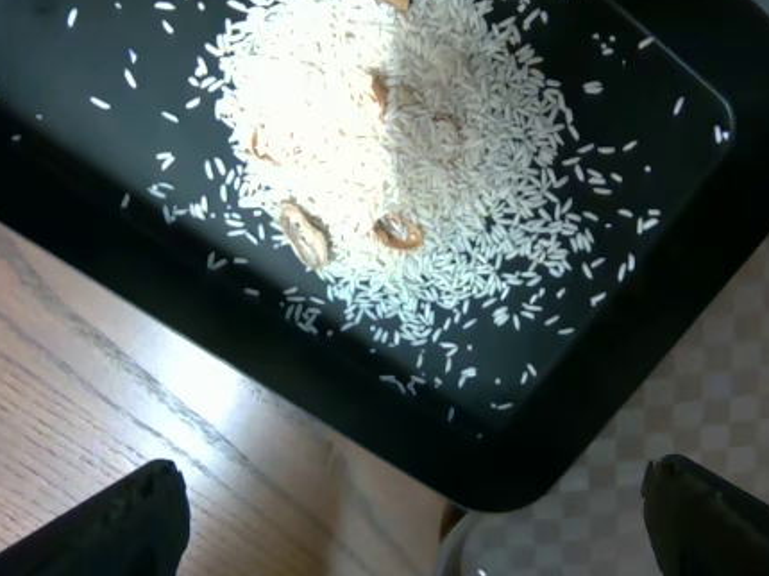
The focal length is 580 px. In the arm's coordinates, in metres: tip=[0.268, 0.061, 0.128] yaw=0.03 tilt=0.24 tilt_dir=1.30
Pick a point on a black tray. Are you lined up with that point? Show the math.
Black tray: pixel (492, 460)
Spot straight below the gripper: (386, 290)
Gap right in the picture ≈ 0.043 m
Gap up in the picture ≈ -0.069 m
Picture right, in the arm's axes = (cos(yaw), sin(yaw)) = (cos(0.03), sin(0.03)) = (1.000, 0.030)
Picture up, in the arm's axes = (-sin(yaw), cos(yaw)) = (-0.030, 1.000)
Move = gap right · picture right + gap up · picture up = 0.043 · (1.000, 0.030) + (-0.069) · (-0.030, 1.000) = (0.045, -0.068) m
New position = tip + move = (0.268, 0.061) + (0.045, -0.068) = (0.313, -0.007) m
Length of the move = √(0.045² + (-0.068)²) = 0.082 m
Lined up (within 0.02 m)? 0.082 ≥ 0.02, so no
